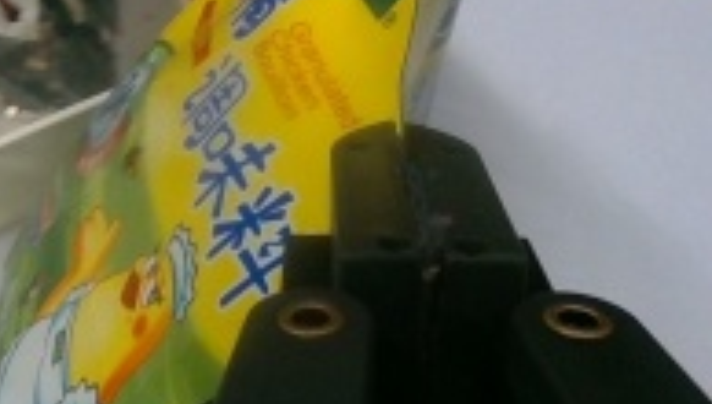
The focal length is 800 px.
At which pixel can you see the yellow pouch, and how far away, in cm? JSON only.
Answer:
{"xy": [222, 196], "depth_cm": 13.3}

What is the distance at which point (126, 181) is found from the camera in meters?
0.170

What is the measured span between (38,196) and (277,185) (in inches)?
6.14

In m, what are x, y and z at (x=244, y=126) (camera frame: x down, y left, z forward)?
(-0.013, 0.019, 0.136)

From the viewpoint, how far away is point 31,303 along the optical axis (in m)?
0.184

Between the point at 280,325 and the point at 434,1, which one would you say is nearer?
the point at 280,325

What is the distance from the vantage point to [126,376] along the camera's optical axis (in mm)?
134

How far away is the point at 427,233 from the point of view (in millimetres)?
84

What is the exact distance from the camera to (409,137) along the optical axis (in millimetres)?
115

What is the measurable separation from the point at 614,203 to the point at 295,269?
0.229 m

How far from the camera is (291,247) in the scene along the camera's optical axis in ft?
0.297

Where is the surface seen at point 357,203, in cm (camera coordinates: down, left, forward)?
(0.0, 0.0, 9.0)

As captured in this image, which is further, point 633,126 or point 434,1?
point 633,126

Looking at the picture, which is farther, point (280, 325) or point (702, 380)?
point (702, 380)

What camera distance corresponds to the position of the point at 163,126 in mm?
164

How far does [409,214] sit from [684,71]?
0.941 ft

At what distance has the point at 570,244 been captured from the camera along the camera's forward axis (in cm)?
28.1

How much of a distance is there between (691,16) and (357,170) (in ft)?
1.020
